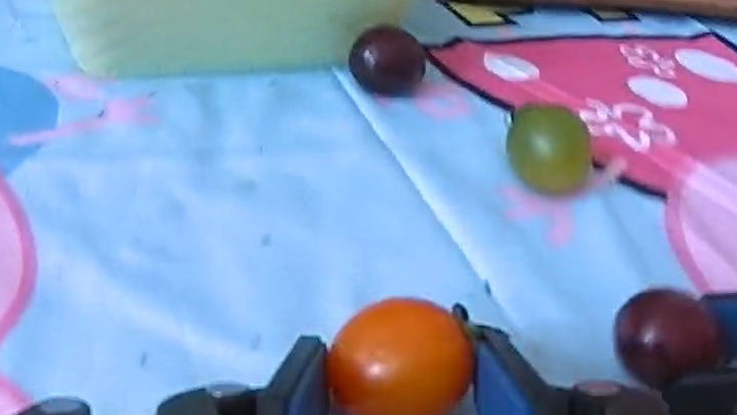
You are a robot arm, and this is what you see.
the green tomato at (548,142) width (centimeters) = 2.7
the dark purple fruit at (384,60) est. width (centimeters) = 2.9
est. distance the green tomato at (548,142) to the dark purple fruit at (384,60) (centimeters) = 7.3
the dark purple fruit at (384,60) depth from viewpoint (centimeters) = 27.6
